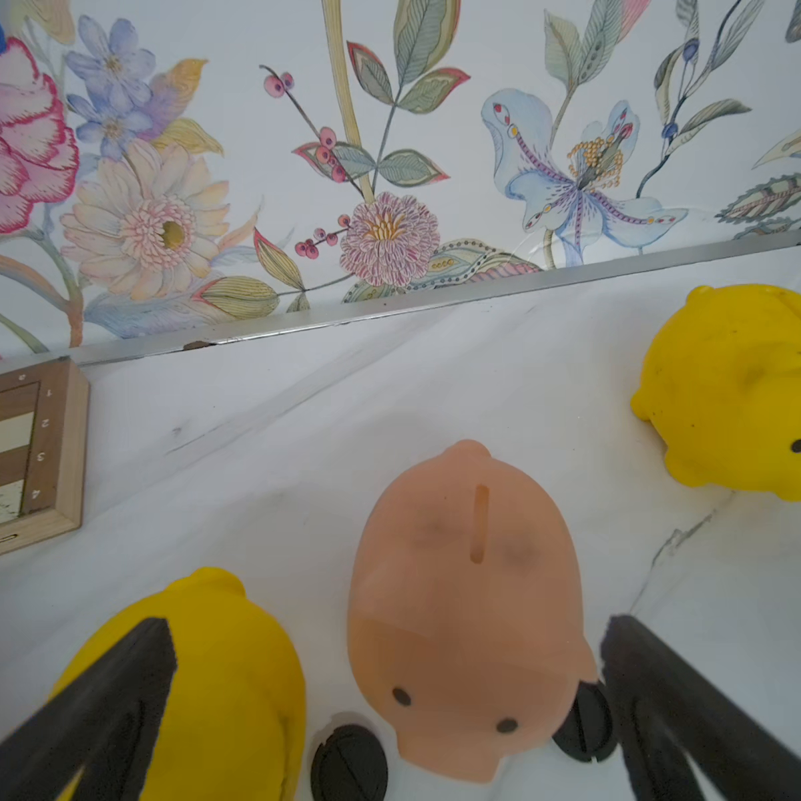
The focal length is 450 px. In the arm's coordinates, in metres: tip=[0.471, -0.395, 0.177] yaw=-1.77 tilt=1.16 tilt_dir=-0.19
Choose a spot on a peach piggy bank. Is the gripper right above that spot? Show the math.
Peach piggy bank: at (472, 660)
Going straight down, the gripper lands at: (396, 698)
Error right in the image ≈ 0.025 m
Error up in the image ≈ 0.008 m
Image right, in the arm's axes = (cos(yaw), sin(yaw)) = (cos(-1.77), sin(-1.77)) = (-0.198, -0.980)
Image up, in the arm's axes = (-sin(yaw), cos(yaw)) = (0.980, -0.198)
Move = error right * image right + error up * image up = 0.025 * (-0.198, -0.980) + 0.008 * (0.980, -0.198) = (0.003, -0.026) m
Goal = tip + move = (0.471, -0.395) + (0.003, -0.026) = (0.474, -0.421) m
Distance to move = sqrt(0.003^2 + (-0.026)^2) = 0.026 m
Lined up (within 0.02 m)? 0.026 >= 0.02, so no
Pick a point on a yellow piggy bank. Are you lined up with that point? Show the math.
Yellow piggy bank: at (762, 396)
Going straight down, the gripper lands at: (396, 698)
Error right in the image ≈ 0.176 m
Error up in the image ≈ 0.113 m
Image right, in the arm's axes = (cos(yaw), sin(yaw)) = (cos(-1.77), sin(-1.77)) = (-0.198, -0.980)
Image up, in the arm's axes = (-sin(yaw), cos(yaw)) = (0.980, -0.198)
Move = error right * image right + error up * image up = 0.176 * (-0.198, -0.980) + 0.113 * (0.980, -0.198) = (0.076, -0.195) m
Goal = tip + move = (0.471, -0.395) + (0.076, -0.195) = (0.547, -0.590) m
Distance to move = sqrt(0.076^2 + (-0.195)^2) = 0.209 m
Lined up (within 0.02 m)? 0.209 >= 0.02, so no
